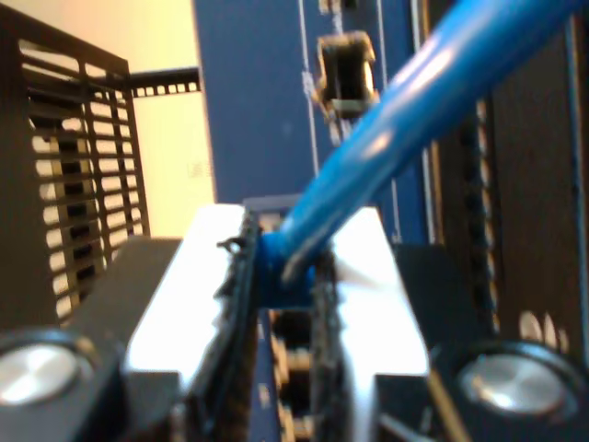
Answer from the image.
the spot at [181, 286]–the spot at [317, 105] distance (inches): 2.2
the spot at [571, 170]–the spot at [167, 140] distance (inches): 83.1
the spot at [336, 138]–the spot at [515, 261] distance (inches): 1.7
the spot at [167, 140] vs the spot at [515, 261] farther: spot at [167, 140]
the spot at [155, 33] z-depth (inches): 84.4
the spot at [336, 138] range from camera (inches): 4.7
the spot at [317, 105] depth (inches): 4.6
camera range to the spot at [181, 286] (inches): 3.1
